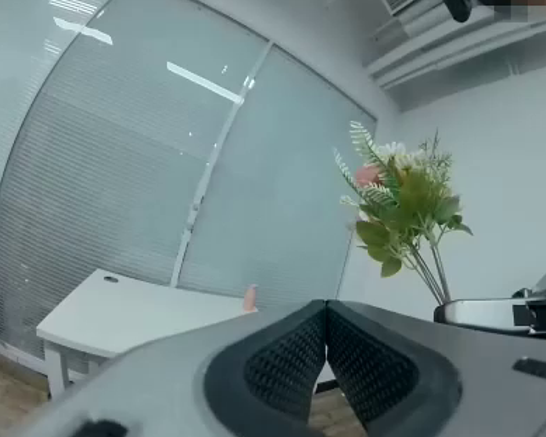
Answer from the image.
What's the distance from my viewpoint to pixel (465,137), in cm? Estimated at 109.5 centimetres.
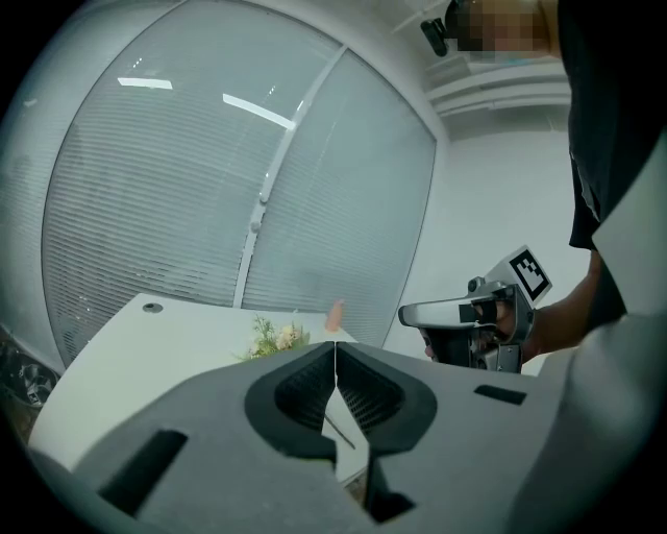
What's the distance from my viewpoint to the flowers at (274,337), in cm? Estimated at 31.8 centimetres.
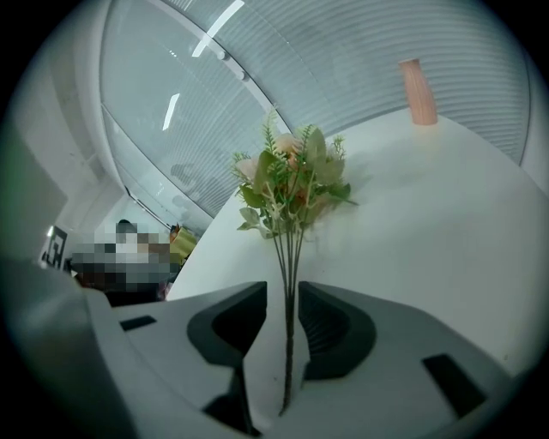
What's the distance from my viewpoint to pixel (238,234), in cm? Estimated at 31.5 centimetres.
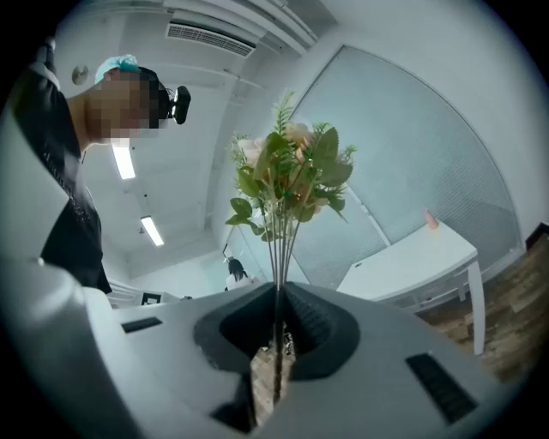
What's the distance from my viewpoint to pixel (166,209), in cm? Estimated at 259.1 centimetres.
